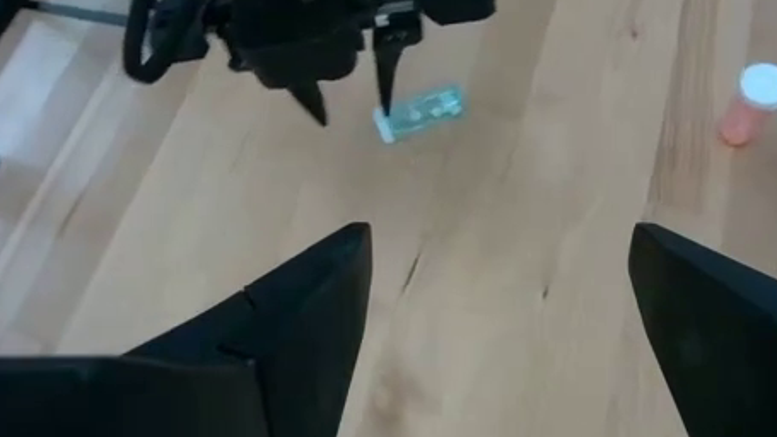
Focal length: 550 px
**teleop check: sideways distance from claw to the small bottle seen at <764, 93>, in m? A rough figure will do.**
0.17m to the right

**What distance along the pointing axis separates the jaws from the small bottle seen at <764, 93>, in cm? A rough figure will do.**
21cm

